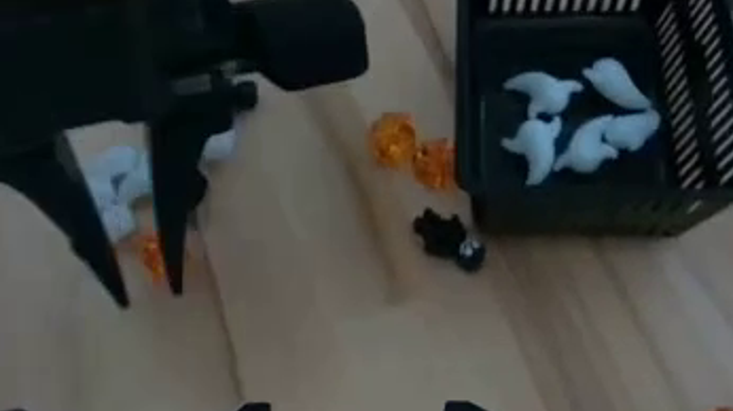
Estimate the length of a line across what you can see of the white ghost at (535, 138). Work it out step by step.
Actual span ≈ 2.4 cm
Edge pixels: (525, 123), (552, 165)
Span in pixels = sqrt((552 - 525)^2 + (165 - 123)^2) = 50 px
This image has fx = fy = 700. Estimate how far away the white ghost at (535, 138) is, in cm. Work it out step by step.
Depth = focal length * actual span / span in pixels = 700 * 2.4 / 50 = 33.6 cm
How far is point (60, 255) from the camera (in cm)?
33.2
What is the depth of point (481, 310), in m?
0.296
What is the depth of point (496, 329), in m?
0.291
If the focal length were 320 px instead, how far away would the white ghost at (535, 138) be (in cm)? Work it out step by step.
Depth = focal length * actual span / span in pixels = 320 * 2.4 / 50 = 15.4 cm
